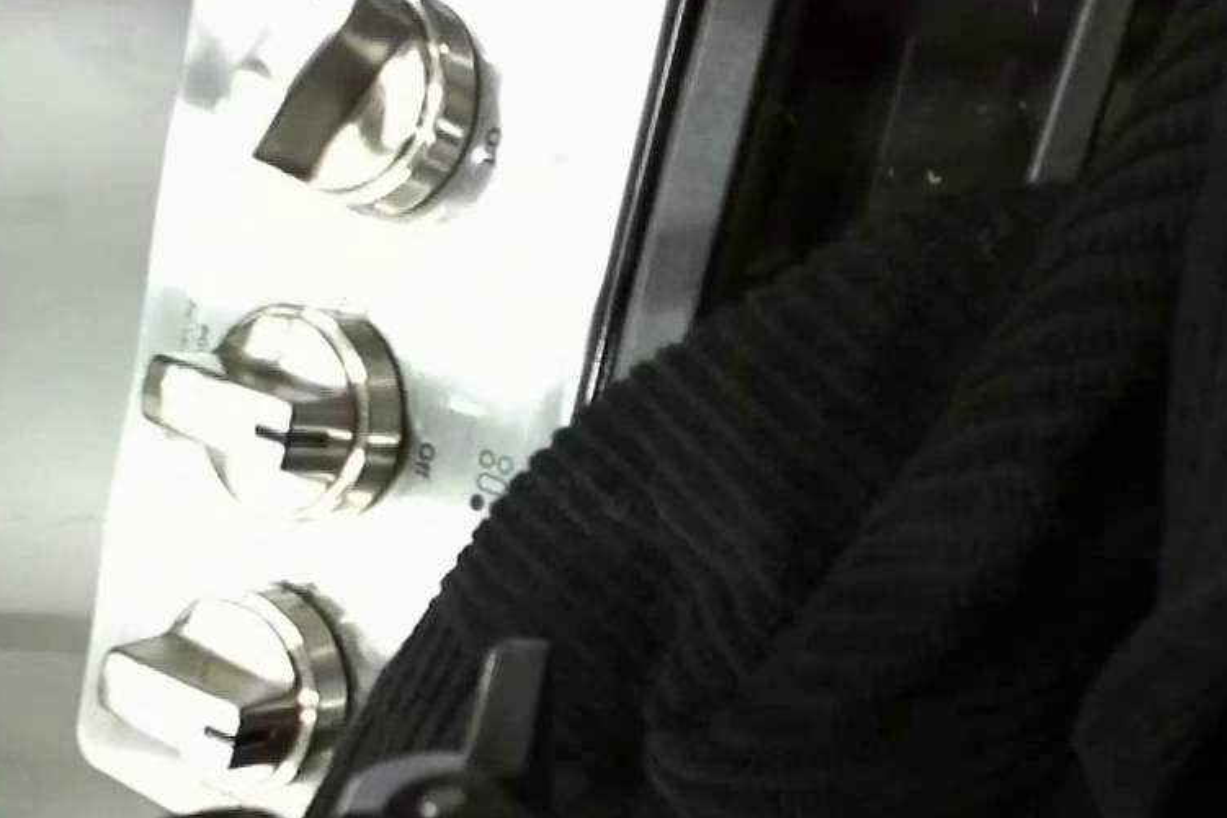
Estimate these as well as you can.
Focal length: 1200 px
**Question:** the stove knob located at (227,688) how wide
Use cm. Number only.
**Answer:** 4.5

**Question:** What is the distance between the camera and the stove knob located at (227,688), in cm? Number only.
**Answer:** 26.7

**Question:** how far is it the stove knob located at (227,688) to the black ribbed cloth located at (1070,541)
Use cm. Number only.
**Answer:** 18.8

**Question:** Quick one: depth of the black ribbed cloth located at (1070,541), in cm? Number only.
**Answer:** 15.8

